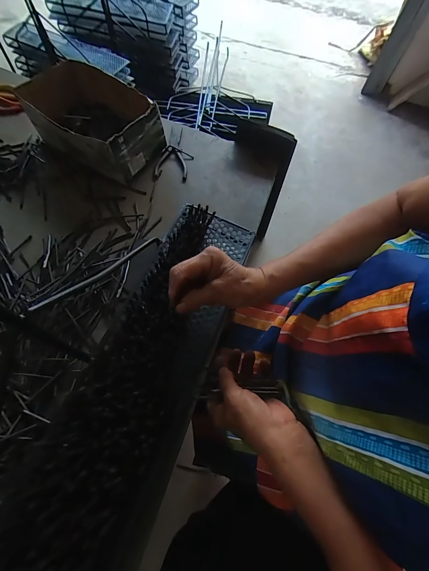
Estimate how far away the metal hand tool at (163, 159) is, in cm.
64.9
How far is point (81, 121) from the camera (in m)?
0.553
